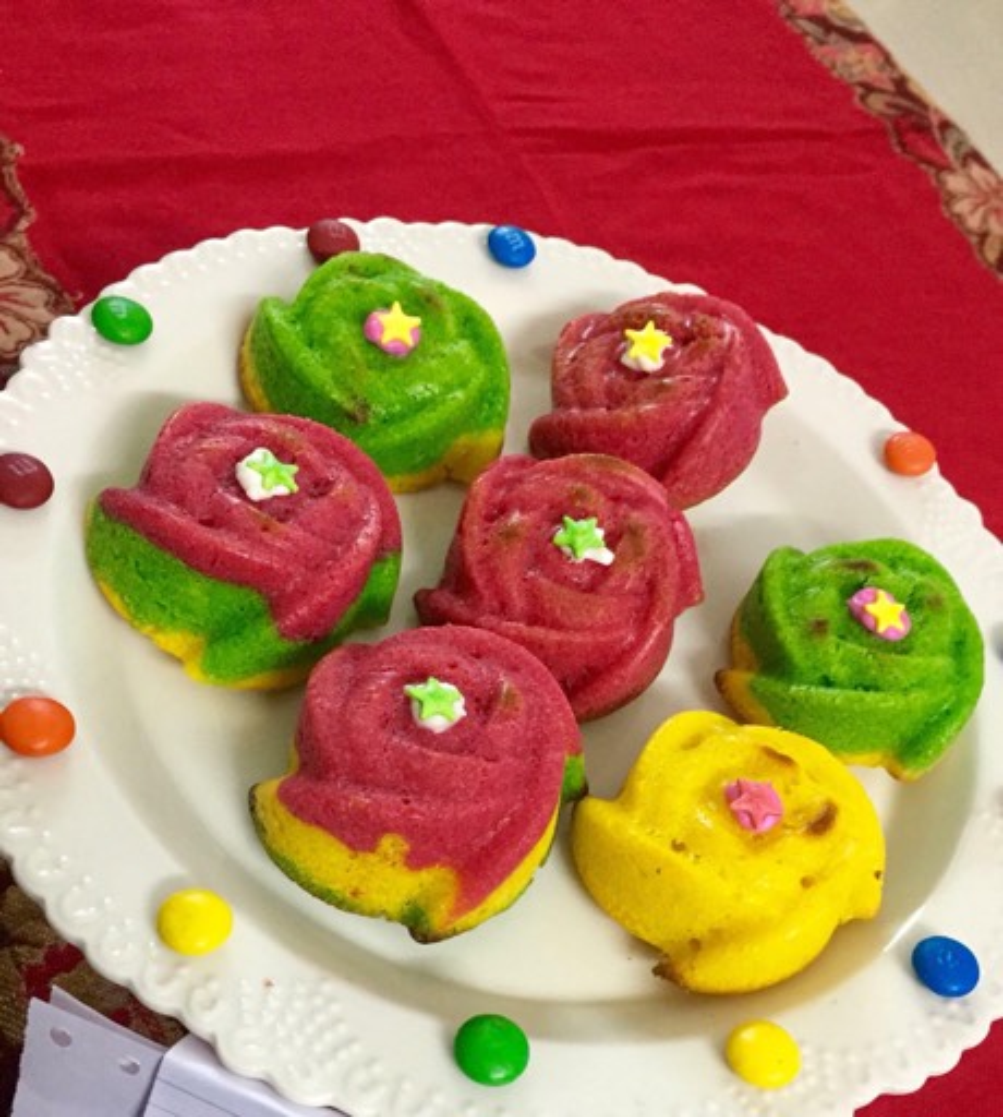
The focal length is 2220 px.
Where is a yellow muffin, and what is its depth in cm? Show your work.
Position in the image: (731, 851)
Endpoints: (572, 841), (884, 862)
Apparent span = √((884 − 572)² + (862 − 841)²) = 313 px
Actual span ≈ 5.8 cm
Depth = focal length × actual span ÷ apparent span = 2220 × 5.8 ÷ 313 = 41.1 cm
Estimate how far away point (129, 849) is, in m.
0.39
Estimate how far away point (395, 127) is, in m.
0.59
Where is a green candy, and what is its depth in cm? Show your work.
Position in the image: (491, 1050)
Endpoints: (456, 1033), (524, 1067)
Apparent span = √((524 − 456)² + (1067 − 1033)²) = 76 px
Actual span ≈ 1.3 cm
Depth = focal length × actual span ÷ apparent span = 2220 × 1.3 ÷ 76 = 38.0 cm
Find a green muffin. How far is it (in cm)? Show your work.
Position in the image: (858, 653)
Endpoints: (735, 616), (980, 690)
Apparent span = √((980 − 735)² + (690 − 616)²) = 256 px
Actual span ≈ 5.2 cm
Depth = focal length × actual span ÷ apparent span = 2220 × 5.2 ÷ 256 = 45.1 cm
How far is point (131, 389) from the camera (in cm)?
46.2
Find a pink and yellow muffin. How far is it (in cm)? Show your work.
Position in the image: (421, 779)
Endpoints: (299, 884), (548, 675)
Apparent span = √((548 − 299)² + (884 − 675)²) = 325 px
Actual span ≈ 5.9 cm
Depth = focal length × actual span ÷ apparent span = 2220 × 5.9 ÷ 325 = 40.3 cm
